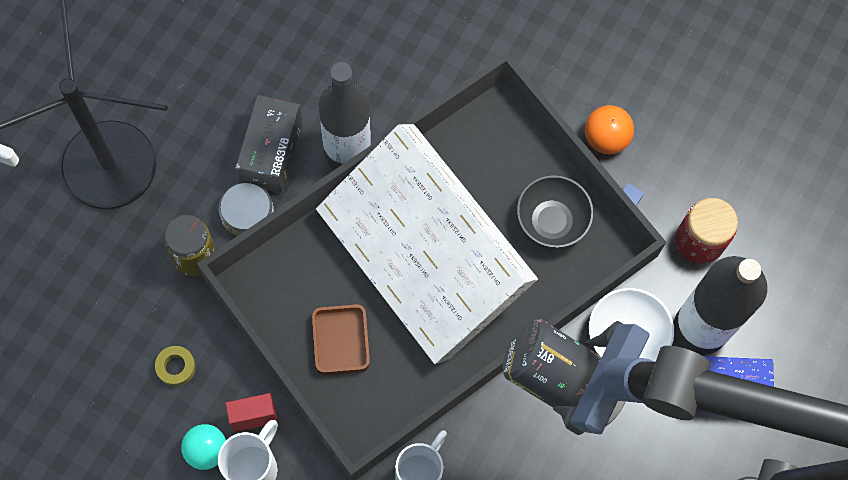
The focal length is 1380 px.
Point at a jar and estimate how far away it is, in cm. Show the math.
Location: (706, 230)
Endpoints: (688, 259), (725, 202)
Apparent size = √((725 - 688)² + (259 - 202)²) = 68 px
Physical size ≈ 11.2 cm
Distance from the camera = focal length × physical size / apparent size = 1380 × 11.2 / 68 = 227.3 cm
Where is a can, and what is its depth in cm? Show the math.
Location: (244, 206)
Endpoints: (221, 219), (265, 189)
Apparent size = √((265 - 221)² + (219 - 189)²) = 53 px
Physical size ≈ 8.5 cm
Distance from the camera = focal length × physical size / apparent size = 1380 × 8.5 / 53 = 221.3 cm
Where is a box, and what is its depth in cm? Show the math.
Location: (269, 143)
Endpoints: (258, 183), (281, 100)
Apparent size = √((281 - 258)² + (183 - 100)²) = 86 px
Physical size ≈ 13.7 cm
Distance from the camera = focal length × physical size / apparent size = 1380 × 13.7 / 86 = 219.8 cm
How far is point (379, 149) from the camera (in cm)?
211.0
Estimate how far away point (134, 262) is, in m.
2.180
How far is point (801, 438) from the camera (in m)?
2.116
